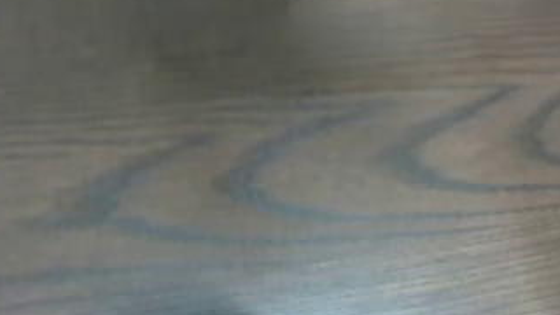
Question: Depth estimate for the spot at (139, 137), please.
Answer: About 381 millimetres

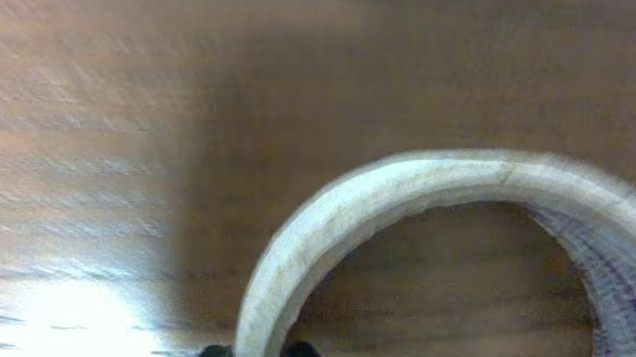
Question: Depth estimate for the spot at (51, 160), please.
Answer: About 97 millimetres

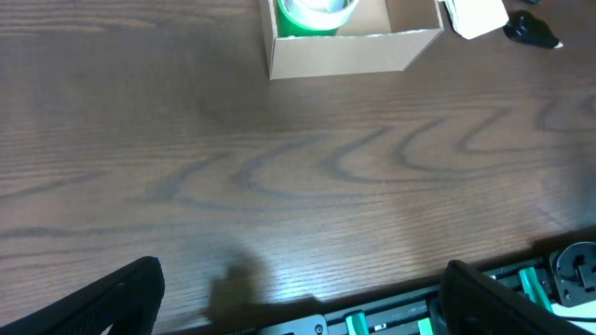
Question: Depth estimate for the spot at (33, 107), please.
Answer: About 351 millimetres

